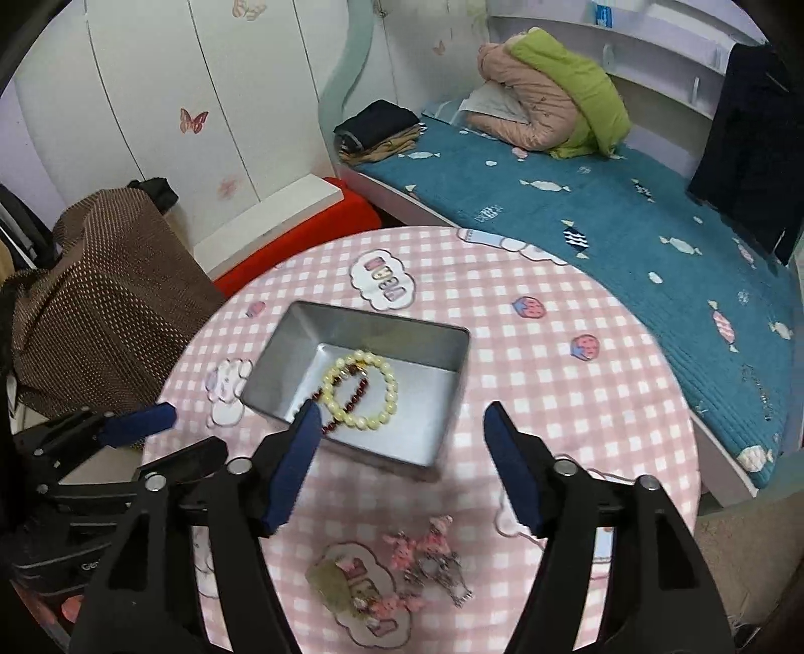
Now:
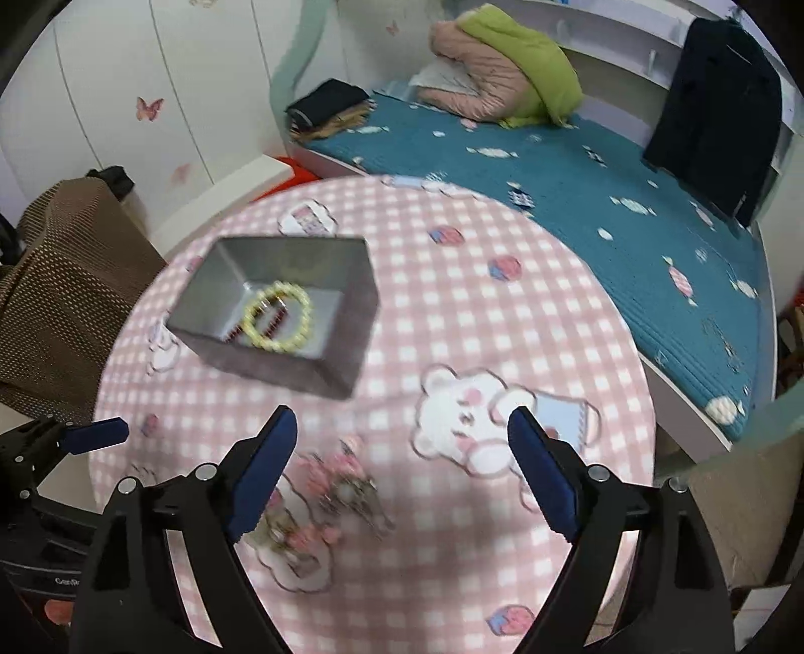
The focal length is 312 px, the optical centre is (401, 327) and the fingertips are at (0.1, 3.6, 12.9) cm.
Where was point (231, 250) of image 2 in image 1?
[307, 313]
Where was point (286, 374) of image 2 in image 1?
[373, 456]
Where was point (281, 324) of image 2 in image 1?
[362, 396]
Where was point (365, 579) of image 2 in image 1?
[440, 637]
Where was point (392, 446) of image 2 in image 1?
[477, 525]
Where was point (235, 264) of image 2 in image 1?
[310, 326]
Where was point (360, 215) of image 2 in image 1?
[439, 276]
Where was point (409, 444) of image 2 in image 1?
[492, 524]
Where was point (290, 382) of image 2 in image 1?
[377, 463]
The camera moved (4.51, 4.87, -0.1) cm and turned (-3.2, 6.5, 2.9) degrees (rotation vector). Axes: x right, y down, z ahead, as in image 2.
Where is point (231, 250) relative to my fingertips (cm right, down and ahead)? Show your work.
Match in image 1: (307, 313)
Lens distortion: too large to triangulate
Depth by eye ~ 23.9 cm
Right of the camera ~ -15.0 cm
Down from the camera ~ -6.7 cm
Offset = (right, down, depth) - fingertips = (-15.0, -6.7, 23.9) - (0.1, 3.6, 12.9) = (-15.1, -10.3, 11.0) cm
Between the fingers? no
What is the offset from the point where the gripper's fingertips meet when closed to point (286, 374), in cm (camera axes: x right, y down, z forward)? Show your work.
Match in image 1: (373, 456)
Lens distortion: too large to triangulate
Depth by eye ~ 19.0 cm
Right of the camera ~ -7.5 cm
Down from the camera ~ 3.1 cm
Offset = (right, down, depth) - fingertips = (-7.5, 3.1, 19.0) - (0.1, 3.6, 12.9) = (-7.6, -0.5, 6.1) cm
Between the fingers? no
